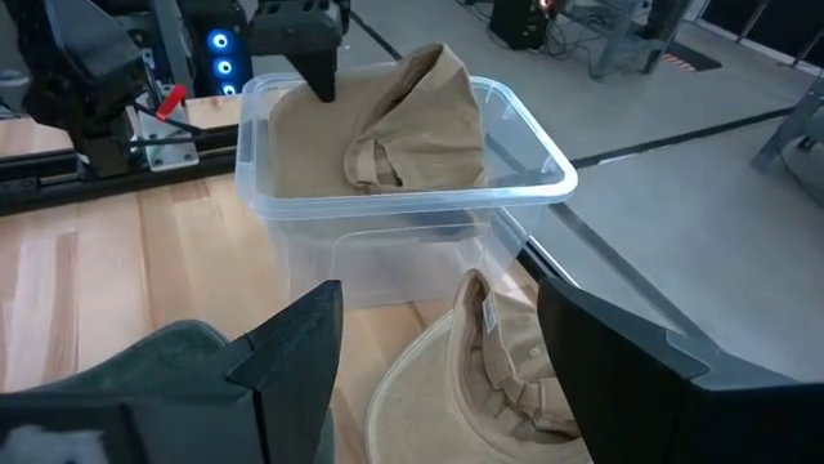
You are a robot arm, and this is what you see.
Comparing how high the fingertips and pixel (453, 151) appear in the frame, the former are lower.
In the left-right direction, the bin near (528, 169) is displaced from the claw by 97 mm to the right.
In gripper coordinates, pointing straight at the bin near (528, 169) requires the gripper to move down.
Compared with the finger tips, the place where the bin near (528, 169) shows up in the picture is higher.
